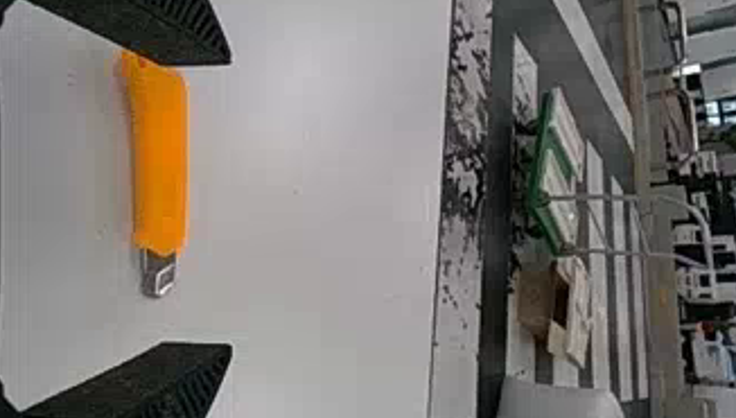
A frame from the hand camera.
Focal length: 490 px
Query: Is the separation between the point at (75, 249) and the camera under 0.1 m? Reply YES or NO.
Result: NO.
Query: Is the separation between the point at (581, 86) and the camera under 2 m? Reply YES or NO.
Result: NO.
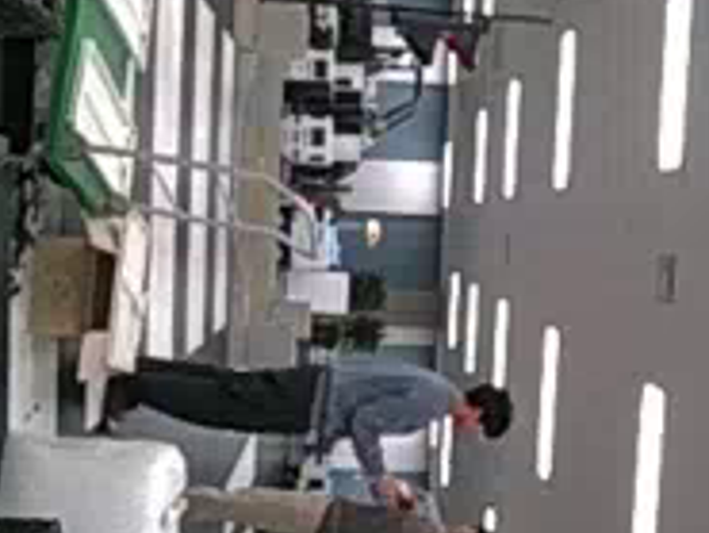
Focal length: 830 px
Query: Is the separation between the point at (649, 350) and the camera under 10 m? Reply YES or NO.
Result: YES.
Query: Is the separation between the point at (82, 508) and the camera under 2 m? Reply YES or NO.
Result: NO.
